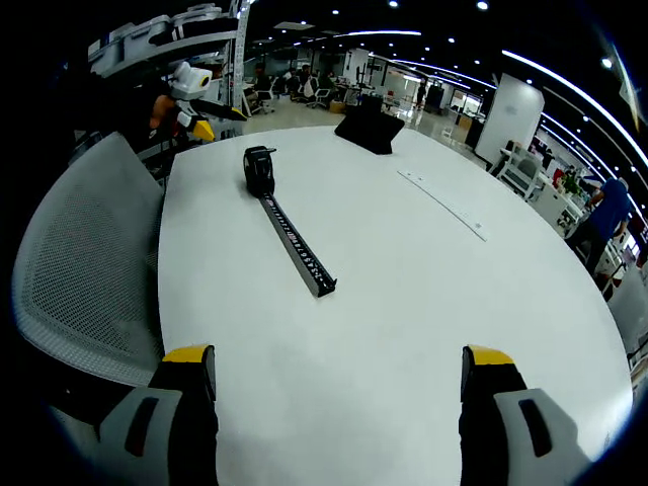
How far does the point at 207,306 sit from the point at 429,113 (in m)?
6.819

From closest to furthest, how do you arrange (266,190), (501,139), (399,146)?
(266,190)
(399,146)
(501,139)

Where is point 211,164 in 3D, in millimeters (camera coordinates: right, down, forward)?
(-324, -224, 477)

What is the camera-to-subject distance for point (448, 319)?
250mm

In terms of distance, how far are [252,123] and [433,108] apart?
5.063m

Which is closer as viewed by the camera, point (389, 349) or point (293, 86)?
point (389, 349)

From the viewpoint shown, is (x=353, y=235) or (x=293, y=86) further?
(x=293, y=86)

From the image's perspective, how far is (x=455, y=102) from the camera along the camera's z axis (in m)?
4.485

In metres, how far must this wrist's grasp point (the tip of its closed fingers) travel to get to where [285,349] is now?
0.108

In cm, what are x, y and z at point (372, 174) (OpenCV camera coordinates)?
(9.7, -18.2, 50.3)

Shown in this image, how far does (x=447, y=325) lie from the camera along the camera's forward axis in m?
0.244

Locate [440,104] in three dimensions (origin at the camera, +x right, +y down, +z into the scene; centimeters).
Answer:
(317.9, -421.7, 468.2)

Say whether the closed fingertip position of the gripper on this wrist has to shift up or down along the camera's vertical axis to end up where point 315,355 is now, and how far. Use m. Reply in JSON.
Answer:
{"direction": "down", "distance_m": 0.051}

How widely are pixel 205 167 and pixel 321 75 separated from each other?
579.7 cm

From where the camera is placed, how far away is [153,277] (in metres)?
0.256

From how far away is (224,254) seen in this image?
28.2cm

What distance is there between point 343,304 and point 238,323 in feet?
0.417

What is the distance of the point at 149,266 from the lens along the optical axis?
263 millimetres

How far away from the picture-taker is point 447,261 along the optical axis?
12.83 inches

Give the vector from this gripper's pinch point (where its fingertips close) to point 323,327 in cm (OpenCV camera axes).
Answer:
(-1.4, 2.7, 10.5)

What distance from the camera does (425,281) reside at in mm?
292

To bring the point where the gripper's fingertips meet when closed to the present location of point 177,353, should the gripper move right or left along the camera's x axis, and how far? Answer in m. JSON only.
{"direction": "left", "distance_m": 0.082}

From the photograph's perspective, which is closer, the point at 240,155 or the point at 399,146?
the point at 240,155

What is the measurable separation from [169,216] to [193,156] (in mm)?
312

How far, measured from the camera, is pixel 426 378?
0.639 ft

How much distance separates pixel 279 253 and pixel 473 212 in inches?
18.80

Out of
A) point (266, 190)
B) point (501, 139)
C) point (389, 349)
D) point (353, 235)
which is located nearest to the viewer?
point (389, 349)
